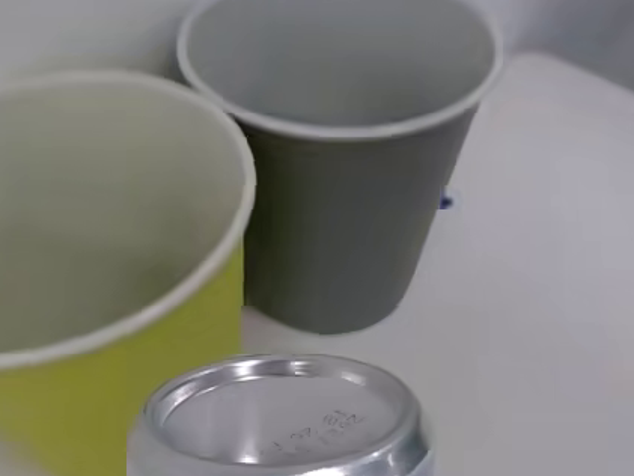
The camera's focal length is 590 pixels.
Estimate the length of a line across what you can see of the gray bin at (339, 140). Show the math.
Real span ≈ 18.3 cm
Edges: (189, 84), (443, 191)
Apparent span = sqrt((443 - 189)^2 + (191 - 84)^2) = 276 px
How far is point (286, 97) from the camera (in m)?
0.501
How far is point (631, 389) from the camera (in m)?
0.481
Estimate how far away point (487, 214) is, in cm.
60.5
